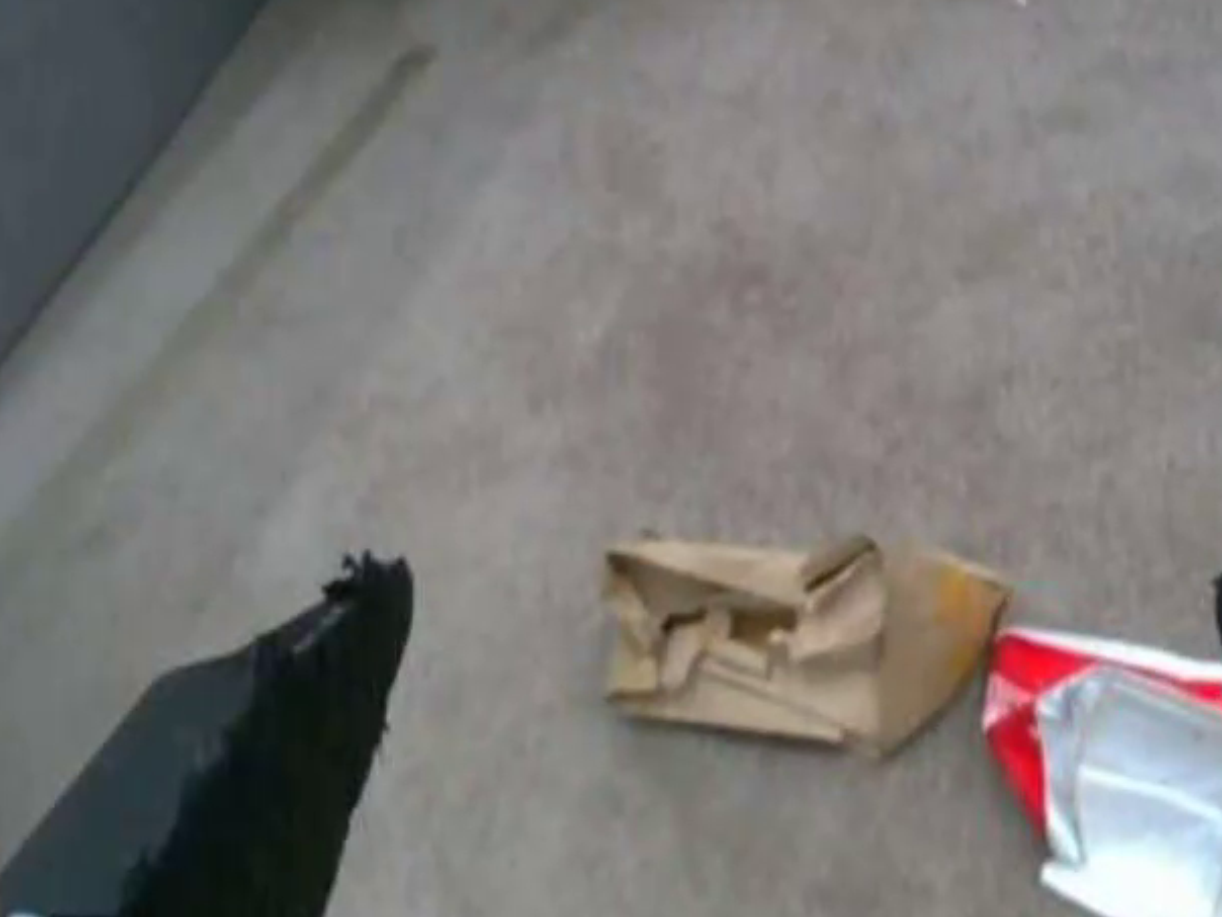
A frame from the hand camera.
The longest measurement of the paper is around 6.5 inches.
From where the picture was taken, the paper is about 16.0 inches away.
